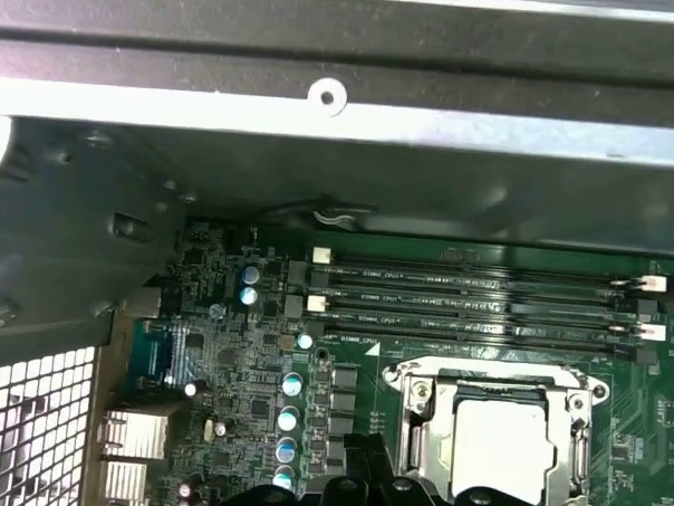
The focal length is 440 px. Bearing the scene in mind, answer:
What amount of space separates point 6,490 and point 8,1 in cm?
13.1

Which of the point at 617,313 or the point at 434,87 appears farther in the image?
the point at 617,313

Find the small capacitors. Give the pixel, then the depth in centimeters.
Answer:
(289, 385), 19.0 centimeters

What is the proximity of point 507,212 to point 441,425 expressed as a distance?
0.317ft

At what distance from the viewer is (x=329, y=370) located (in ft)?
0.650

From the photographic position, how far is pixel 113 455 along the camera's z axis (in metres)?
0.167

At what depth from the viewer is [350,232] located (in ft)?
0.669

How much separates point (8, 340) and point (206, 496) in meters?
0.113

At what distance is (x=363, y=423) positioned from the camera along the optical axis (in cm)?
19.7

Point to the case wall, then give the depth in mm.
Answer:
[307, 117], 56 mm

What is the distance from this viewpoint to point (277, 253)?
0.203 meters

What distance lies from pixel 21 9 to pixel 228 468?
18.8 centimetres

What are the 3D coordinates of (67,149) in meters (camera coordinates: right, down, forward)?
(-0.055, -0.021, 0.088)

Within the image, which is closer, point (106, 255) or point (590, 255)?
point (106, 255)

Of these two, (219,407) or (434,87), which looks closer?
(434,87)

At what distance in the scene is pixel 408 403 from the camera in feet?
0.634

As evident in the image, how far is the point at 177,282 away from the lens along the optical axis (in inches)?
7.91

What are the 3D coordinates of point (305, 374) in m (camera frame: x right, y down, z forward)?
(-0.014, 0.055, 0.198)

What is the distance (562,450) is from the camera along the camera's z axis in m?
0.191
